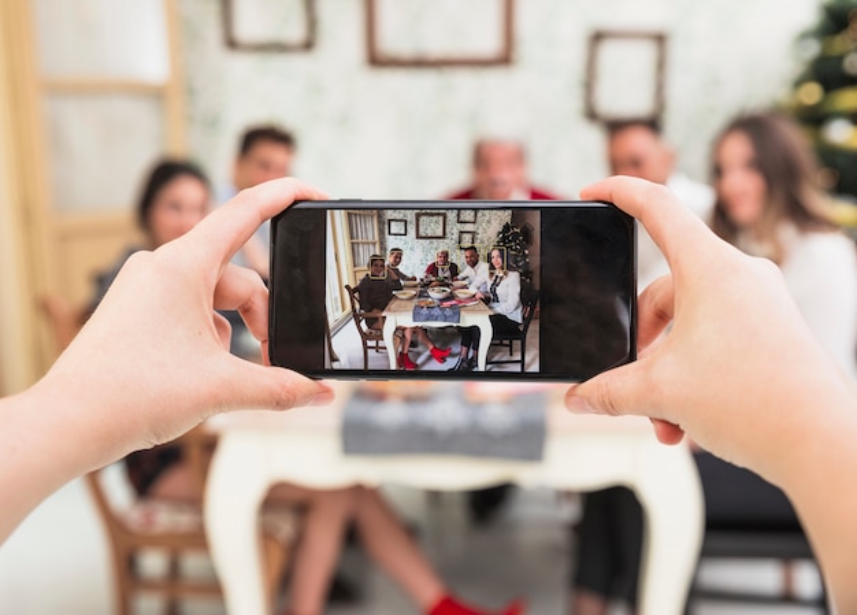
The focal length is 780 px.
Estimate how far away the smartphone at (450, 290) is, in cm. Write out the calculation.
Opposite edges: (267, 288), (636, 292)
Actual size across the view ≈ 35.4 cm
Apparent size = √((636 − 267)² + (292 − 288)²) = 369 px
Distance = focal length × actual size ÷ apparent size = 780 × 35.4 ÷ 369 = 74.8 cm
